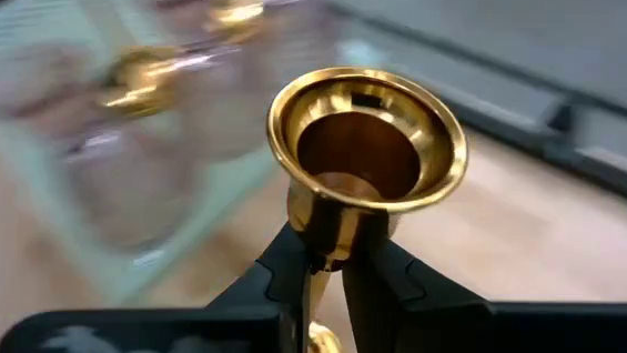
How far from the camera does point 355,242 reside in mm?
79

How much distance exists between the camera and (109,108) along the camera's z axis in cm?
23.1

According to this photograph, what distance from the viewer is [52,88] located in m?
0.247

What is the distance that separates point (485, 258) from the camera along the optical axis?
0.306m

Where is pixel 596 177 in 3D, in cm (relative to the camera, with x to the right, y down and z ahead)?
(24.7, 0.0, 32.4)

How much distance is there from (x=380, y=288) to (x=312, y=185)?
25mm

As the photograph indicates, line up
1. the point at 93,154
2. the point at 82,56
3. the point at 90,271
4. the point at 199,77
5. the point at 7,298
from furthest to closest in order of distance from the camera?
the point at 7,298, the point at 82,56, the point at 199,77, the point at 93,154, the point at 90,271

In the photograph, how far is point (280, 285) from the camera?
0.213 ft

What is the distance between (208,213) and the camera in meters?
0.190

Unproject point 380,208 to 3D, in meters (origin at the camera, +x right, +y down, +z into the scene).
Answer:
(0.012, 0.006, 0.067)

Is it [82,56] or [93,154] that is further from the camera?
[82,56]

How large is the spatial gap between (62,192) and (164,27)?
14.8 cm

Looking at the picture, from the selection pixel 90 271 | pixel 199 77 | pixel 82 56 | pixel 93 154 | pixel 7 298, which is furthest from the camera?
pixel 7 298

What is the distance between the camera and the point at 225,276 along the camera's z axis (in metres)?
0.309

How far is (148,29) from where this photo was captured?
0.902ft

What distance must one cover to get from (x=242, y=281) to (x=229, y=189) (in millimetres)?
135

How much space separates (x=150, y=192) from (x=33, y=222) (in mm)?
249

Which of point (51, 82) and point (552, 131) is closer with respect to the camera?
point (51, 82)

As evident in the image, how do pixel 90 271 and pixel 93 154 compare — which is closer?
pixel 90 271

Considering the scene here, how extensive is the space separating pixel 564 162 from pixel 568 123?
37 mm

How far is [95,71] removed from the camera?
0.825ft

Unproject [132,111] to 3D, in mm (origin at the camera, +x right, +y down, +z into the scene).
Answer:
(-118, -42, 228)

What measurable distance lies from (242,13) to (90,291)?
0.268 m
